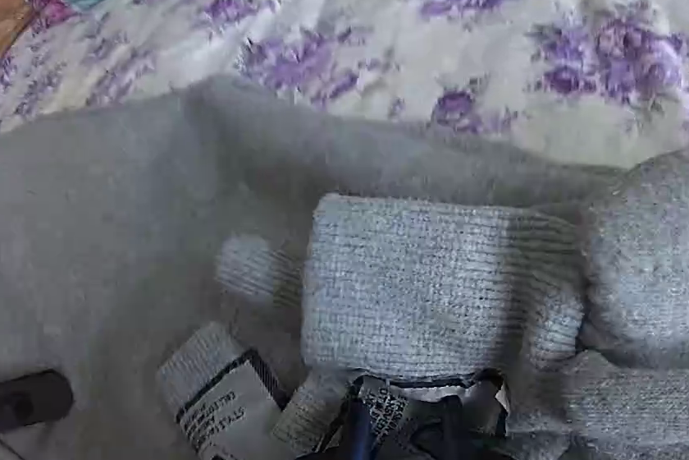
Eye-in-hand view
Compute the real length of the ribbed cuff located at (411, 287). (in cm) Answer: 6.0 centimetres
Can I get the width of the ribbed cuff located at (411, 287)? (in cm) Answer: 3.7 centimetres
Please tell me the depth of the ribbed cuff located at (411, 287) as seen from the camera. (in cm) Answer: 10.8 centimetres
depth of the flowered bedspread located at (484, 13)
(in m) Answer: 0.218 metres
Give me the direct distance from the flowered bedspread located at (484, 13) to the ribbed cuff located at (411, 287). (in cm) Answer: 17.7 centimetres
